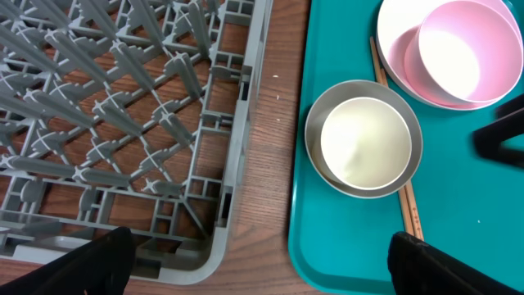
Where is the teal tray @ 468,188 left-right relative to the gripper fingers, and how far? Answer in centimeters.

Right: 24.4 centimeters

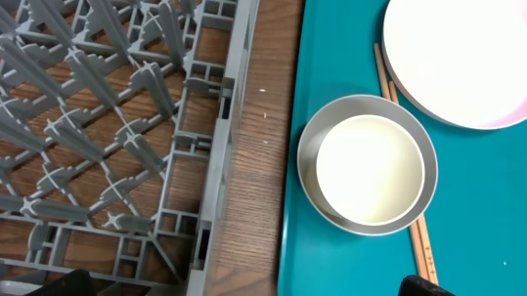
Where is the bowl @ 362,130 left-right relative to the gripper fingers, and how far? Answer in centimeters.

Right: 8.1 centimeters

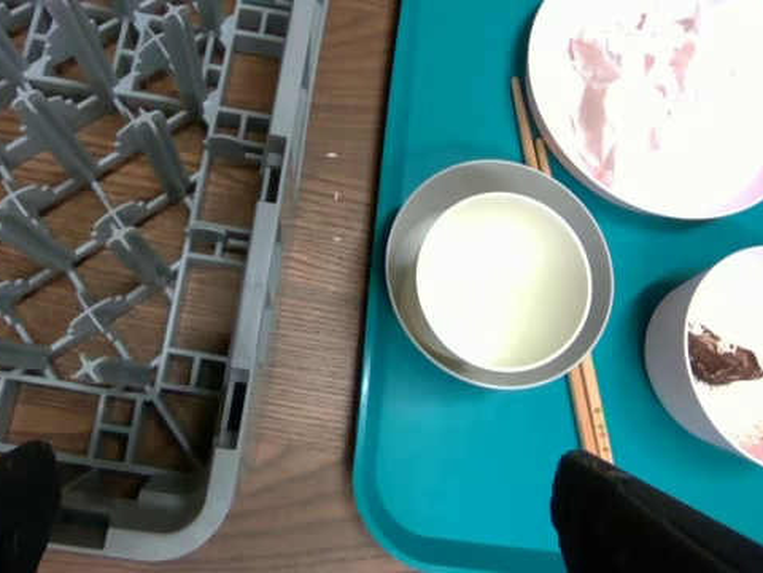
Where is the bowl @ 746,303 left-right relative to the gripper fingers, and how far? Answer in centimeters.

Right: 26.1 centimeters

